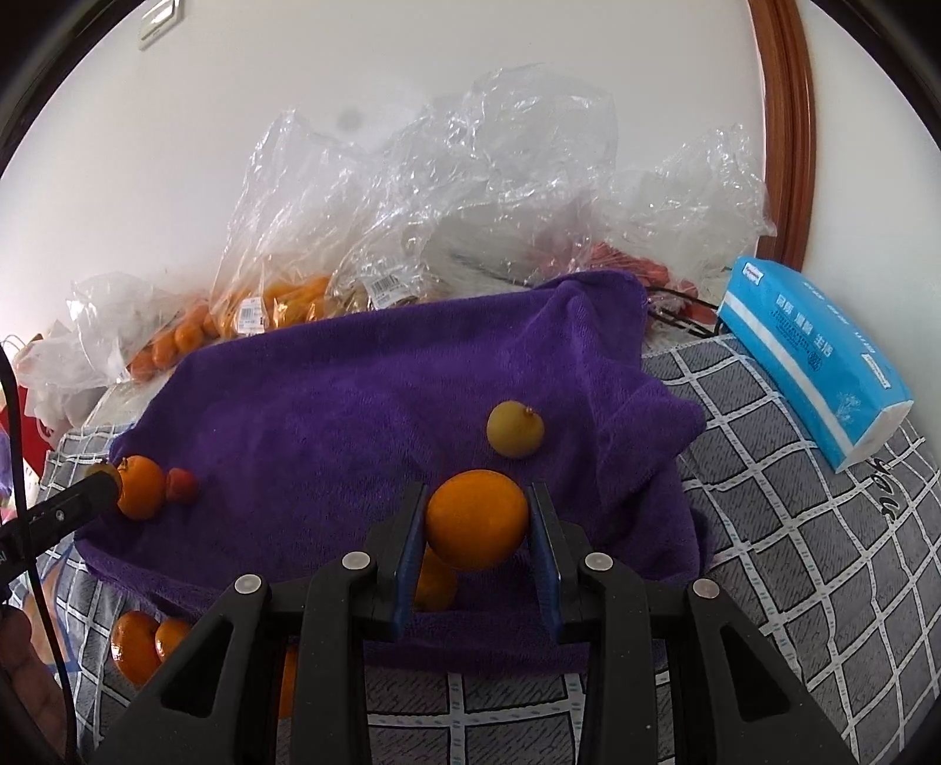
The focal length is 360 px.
If this photo were rotated a quarter turn clockwise, which part would the small red fruit seen at x=181, y=482 end up in, bottom or top? -> top
To move the yellowish fruit seen at x=514, y=426 onto the spot of the small red fruit seen at x=181, y=482 by the shortest path, which way does it go in the image, right or left? -> left
If someone said the orange fruit seen at x=478, y=514 is farther from the camera than the small red fruit seen at x=181, y=482, would they be right or wrong? -> wrong
